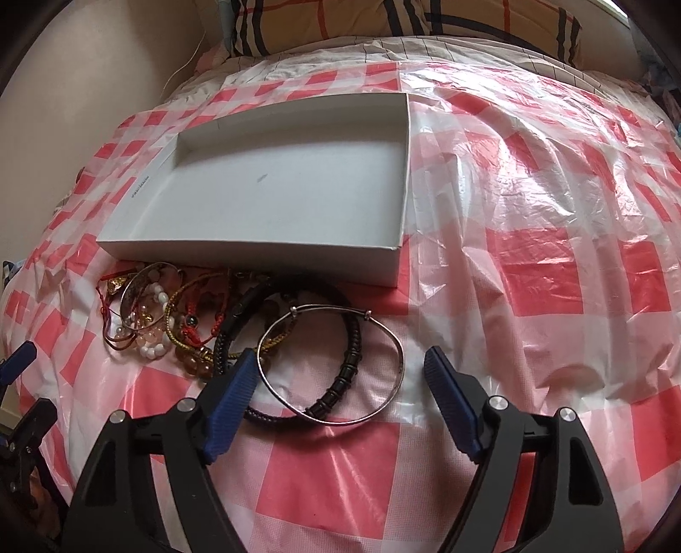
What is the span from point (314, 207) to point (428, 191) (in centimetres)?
7.9

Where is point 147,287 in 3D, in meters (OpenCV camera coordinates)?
(-0.153, 0.002, 0.166)

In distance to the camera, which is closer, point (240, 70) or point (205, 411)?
point (205, 411)

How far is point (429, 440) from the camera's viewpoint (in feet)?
0.302

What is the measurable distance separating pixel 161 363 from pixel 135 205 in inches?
8.13

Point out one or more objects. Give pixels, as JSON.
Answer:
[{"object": "black beaded bracelet", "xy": [353, 353]}, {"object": "thin silver bangle", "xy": [395, 342]}]

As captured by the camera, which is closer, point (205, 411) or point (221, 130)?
point (205, 411)

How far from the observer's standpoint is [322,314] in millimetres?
139

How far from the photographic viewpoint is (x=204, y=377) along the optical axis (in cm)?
12.3

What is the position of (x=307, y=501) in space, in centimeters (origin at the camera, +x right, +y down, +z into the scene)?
(-1.4, 8.9, 7.9)

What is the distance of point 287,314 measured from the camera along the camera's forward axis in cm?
13.7

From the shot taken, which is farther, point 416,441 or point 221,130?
point 221,130

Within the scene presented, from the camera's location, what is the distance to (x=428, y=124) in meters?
0.197

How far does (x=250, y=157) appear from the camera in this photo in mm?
229

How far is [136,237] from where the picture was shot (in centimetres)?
21.4

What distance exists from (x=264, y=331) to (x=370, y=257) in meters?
0.066

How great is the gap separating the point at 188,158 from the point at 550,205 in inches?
14.95

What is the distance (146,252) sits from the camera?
0.551 feet
